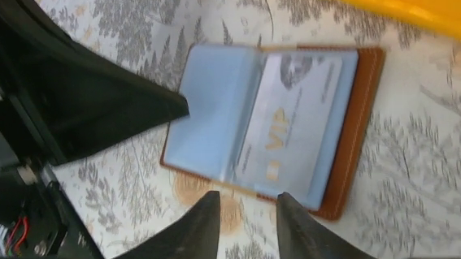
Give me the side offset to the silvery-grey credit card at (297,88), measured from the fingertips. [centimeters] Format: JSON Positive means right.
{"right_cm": 3.1}
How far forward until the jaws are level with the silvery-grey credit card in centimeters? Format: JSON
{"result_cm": 9.1}
